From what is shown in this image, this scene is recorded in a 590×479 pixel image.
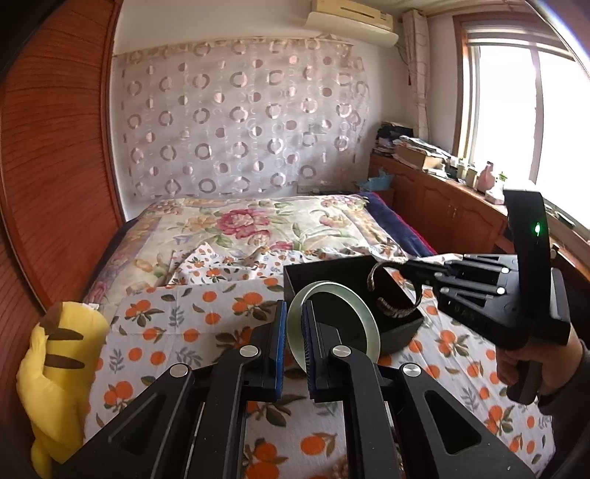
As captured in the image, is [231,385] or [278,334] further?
[278,334]

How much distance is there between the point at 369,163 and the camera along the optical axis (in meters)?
2.124

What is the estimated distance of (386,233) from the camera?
1.063 m

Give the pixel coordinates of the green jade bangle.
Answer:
(334,324)

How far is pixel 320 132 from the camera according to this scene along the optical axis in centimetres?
187.7

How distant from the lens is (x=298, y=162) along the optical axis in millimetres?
2002

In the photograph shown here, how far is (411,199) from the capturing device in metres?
1.656

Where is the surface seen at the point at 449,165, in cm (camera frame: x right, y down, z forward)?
(128.6, -71.2, 146.7)

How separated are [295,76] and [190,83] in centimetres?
90.4

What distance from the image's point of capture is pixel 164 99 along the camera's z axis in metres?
1.375

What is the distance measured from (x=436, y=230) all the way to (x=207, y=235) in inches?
59.48

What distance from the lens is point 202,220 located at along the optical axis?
1.104m

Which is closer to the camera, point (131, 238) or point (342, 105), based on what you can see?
point (131, 238)

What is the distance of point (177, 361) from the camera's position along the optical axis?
213 millimetres

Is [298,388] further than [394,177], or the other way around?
[394,177]

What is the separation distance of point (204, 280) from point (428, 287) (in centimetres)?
61.7

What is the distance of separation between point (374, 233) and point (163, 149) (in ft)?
5.998

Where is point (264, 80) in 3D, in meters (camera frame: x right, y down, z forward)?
(-0.255, -1.445, 1.520)
